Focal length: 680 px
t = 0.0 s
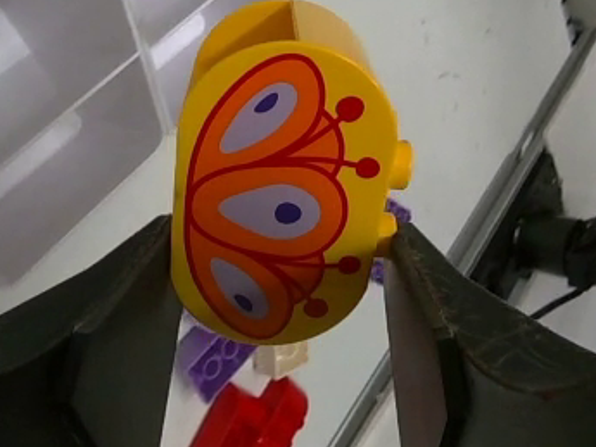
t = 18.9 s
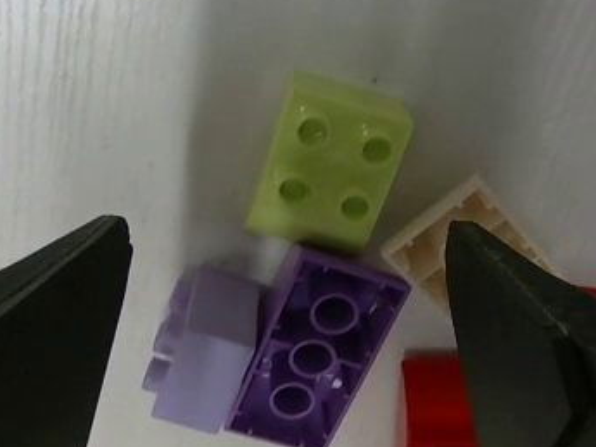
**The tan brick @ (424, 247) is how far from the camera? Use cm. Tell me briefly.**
Roughly 17.9 cm from the viewpoint.

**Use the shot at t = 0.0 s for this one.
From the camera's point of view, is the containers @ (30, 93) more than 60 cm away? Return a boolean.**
False

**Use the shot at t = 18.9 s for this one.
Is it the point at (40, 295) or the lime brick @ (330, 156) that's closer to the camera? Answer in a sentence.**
The closer one is the point at (40, 295).

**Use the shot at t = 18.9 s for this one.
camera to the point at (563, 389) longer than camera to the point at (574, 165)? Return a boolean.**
False

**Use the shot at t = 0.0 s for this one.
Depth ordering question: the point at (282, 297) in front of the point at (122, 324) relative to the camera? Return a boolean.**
False

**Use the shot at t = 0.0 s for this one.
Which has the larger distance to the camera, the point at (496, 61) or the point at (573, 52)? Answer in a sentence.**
The point at (573, 52) is further away.

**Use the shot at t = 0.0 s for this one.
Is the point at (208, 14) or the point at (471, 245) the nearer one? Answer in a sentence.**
The point at (208, 14) is the nearer one.

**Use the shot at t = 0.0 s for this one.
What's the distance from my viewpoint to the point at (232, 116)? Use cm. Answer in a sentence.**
The camera is 11.7 cm from the point at (232, 116).

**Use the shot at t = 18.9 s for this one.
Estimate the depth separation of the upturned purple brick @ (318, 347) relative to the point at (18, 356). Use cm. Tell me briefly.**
Around 9.6 cm deeper.

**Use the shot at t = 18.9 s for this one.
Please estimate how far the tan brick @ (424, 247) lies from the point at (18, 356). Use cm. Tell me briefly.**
10.9 cm or so.

